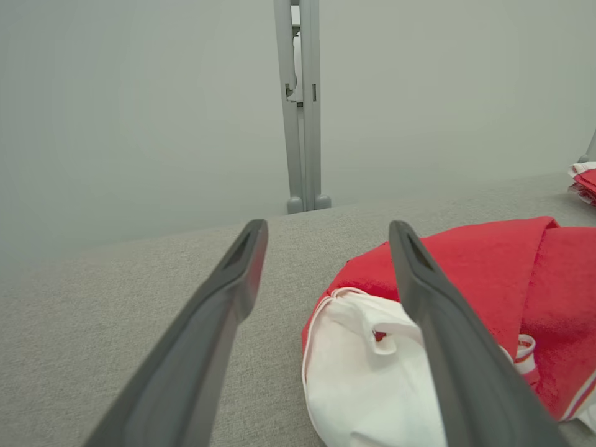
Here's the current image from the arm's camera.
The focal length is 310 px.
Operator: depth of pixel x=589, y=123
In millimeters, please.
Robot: 822
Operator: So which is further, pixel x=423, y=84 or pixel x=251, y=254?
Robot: pixel x=423, y=84
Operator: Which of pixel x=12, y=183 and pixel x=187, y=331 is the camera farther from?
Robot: pixel x=12, y=183
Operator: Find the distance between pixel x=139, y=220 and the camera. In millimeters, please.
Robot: 691
